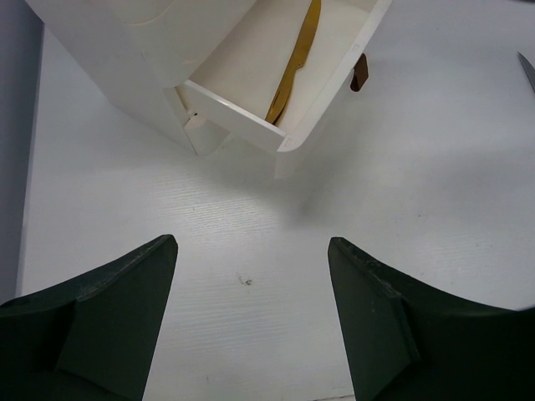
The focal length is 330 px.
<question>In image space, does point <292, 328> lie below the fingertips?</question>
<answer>Yes.</answer>
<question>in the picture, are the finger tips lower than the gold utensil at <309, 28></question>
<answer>Yes.</answer>
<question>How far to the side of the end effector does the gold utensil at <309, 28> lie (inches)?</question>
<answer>Maybe 2 inches right.</answer>
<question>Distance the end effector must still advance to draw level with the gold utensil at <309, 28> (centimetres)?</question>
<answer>Close to 33 centimetres.</answer>
